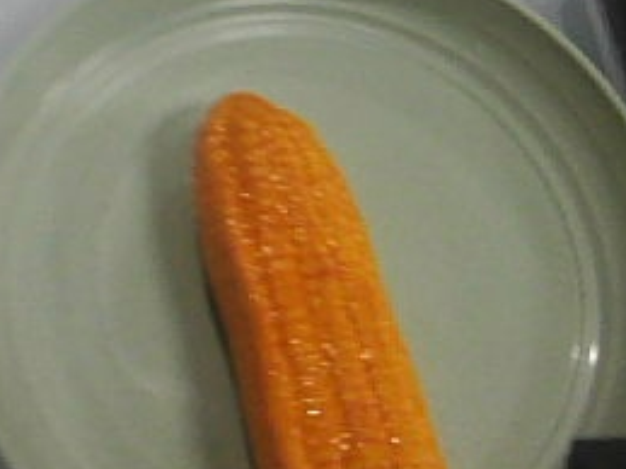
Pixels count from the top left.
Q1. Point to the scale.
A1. I can't tell, because I don't see any scale.

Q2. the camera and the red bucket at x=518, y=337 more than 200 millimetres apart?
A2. I don't see any red bucket in this image.

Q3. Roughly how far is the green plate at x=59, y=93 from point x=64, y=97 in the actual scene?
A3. About 2 millimetres

